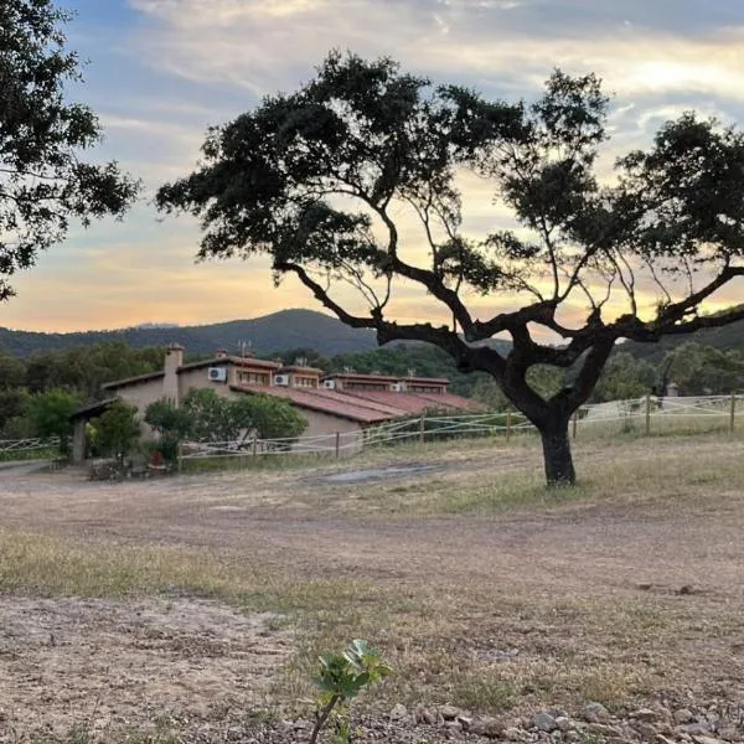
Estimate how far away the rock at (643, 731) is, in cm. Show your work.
Opposite edges: (629, 721), (658, 743)
True size ≈ 18.4 cm
Size in pixels = √((658 − 629)² + (743 − 721)²) = 36 px
Focal length ≈ 880 px
Depth = focal length × true size / size in pixels = 880 × 18.4 / 36 = 449.8 cm
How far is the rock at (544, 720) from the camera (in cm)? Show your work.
Opposite edges: (534, 721), (556, 722)
True size ≈ 11.3 cm
Size in pixels = √((556 − 534)² + (722 − 721)²) = 22 px
Depth = focal length × true size / size in pixels = 880 × 11.3 / 22 = 452.0 cm
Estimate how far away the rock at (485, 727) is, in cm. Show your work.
Opposite edges: (471, 723), (504, 731)
True size ≈ 16.7 cm
Size in pixels = √((504 − 471)² + (731 − 723)²) = 34 px
Depth = focal length × true size / size in pixels = 880 × 16.7 / 34 = 432.2 cm
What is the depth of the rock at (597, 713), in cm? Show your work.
Opposite edges: (580, 713), (609, 713)
True size ≈ 14.9 cm
Size in pixels = 609 − 580 = 29 px
Depth = focal length × true size / size in pixels = 880 × 14.9 / 29 = 452.1 cm
